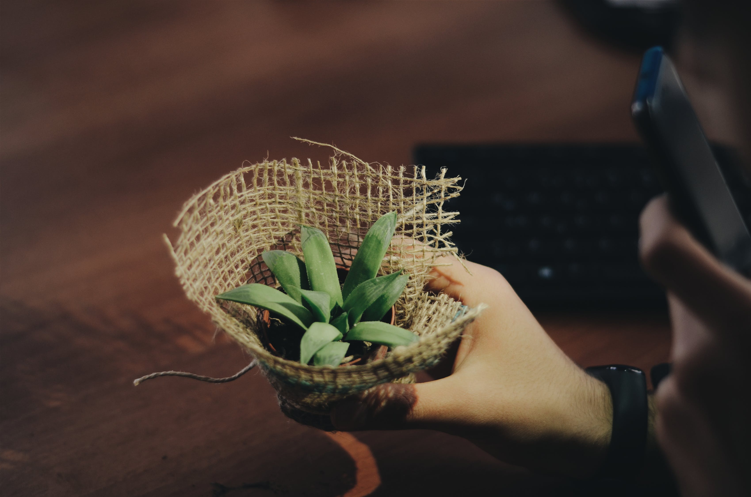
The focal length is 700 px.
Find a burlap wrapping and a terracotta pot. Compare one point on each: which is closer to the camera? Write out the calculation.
Burlap wrapping: pixel (345, 221), depth: about 35.2 cm
Terracotta pot: pixel (279, 353), depth: about 30.9 cm
Compare the depths: 30.9 < 35.2
Closer: terracotta pot
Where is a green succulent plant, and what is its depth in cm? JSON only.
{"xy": [332, 298], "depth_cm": 31.0}
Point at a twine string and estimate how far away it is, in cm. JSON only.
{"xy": [194, 377], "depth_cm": 31.3}
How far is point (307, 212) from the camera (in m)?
0.350
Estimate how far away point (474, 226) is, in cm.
44.8
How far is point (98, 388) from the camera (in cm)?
38.2
